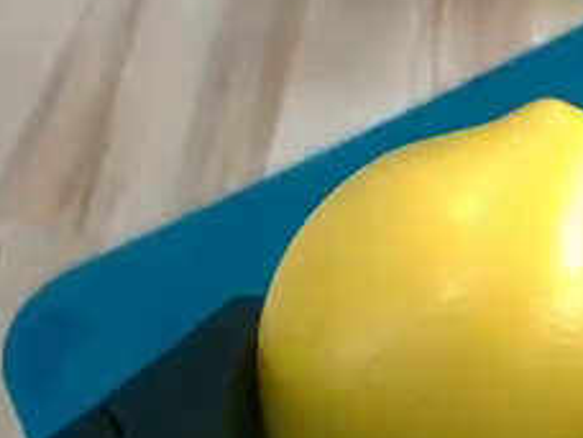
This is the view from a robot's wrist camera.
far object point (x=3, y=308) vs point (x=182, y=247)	point (x=3, y=308)
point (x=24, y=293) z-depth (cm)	26.4
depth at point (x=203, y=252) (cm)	19.7
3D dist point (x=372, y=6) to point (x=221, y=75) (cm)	6.6
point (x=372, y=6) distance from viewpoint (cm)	32.1
